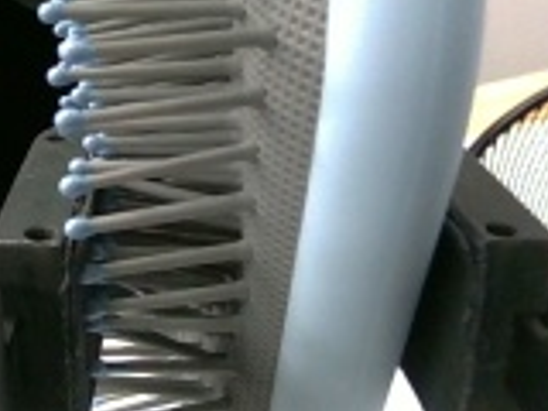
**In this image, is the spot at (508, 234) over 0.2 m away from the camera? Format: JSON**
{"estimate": false}

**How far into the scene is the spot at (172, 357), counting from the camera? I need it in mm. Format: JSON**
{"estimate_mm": 91}

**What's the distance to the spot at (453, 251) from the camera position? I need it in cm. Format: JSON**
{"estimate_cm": 8.4}

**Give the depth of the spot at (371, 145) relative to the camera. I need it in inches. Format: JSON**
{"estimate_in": 2.8}

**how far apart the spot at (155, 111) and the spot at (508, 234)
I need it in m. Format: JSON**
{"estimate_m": 0.040}

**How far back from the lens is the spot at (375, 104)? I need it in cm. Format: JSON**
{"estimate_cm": 6.8}

